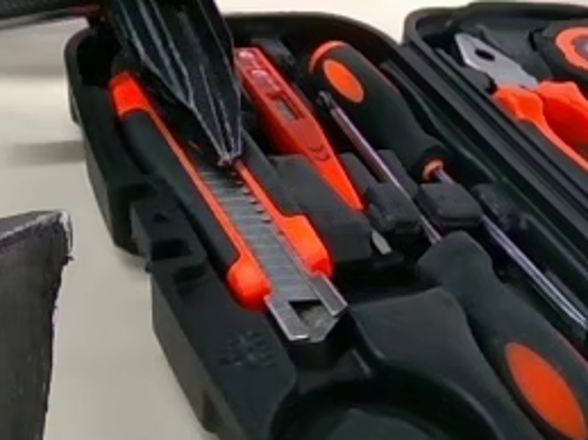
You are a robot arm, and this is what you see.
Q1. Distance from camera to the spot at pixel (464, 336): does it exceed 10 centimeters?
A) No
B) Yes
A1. B

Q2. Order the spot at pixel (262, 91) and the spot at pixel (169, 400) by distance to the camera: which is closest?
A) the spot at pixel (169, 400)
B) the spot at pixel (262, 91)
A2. A

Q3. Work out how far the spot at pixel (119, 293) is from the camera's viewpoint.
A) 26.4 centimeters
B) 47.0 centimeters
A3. A

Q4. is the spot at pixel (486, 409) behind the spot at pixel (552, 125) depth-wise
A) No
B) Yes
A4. A

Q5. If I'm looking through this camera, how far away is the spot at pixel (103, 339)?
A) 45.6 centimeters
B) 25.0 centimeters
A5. B

